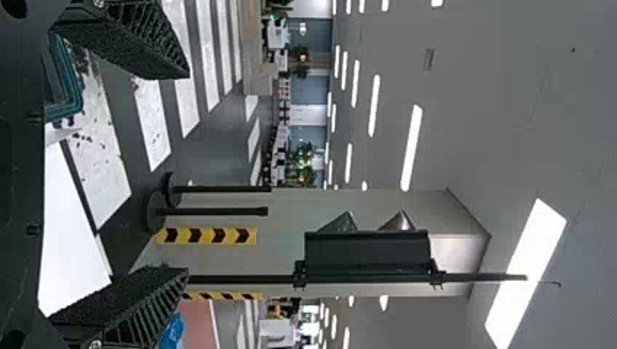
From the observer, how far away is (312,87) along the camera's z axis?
46.481 ft

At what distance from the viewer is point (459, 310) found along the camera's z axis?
2.965 metres

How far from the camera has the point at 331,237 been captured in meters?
1.782

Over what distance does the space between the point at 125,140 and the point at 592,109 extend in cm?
274.6

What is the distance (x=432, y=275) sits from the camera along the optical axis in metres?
1.735

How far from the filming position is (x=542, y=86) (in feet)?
6.648

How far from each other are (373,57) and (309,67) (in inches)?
297.39

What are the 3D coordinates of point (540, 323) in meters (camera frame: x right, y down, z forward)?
(1.485, 0.967, 2.001)

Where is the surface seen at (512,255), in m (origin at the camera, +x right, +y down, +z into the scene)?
(1.496, 0.603, 2.292)

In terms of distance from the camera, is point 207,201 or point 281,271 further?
point 207,201

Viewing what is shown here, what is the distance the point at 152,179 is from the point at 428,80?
3227 millimetres

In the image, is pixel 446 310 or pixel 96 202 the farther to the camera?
pixel 446 310

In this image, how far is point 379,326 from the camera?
17.699 feet

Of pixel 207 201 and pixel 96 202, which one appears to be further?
pixel 207 201

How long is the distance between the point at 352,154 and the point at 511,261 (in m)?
6.436

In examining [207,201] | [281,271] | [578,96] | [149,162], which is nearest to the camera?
[578,96]

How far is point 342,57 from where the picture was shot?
1082.9 cm

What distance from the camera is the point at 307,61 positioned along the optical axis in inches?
531.32

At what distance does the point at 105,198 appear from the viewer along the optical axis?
6.023ft

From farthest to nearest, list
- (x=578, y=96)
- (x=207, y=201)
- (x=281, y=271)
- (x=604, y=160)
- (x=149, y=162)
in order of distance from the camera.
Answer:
(x=207, y=201) > (x=281, y=271) > (x=149, y=162) > (x=578, y=96) > (x=604, y=160)

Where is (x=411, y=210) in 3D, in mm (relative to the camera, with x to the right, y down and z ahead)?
(943, 342, 2904)

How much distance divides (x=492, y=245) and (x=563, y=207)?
77.6 cm

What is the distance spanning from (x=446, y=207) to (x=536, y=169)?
38.08 inches
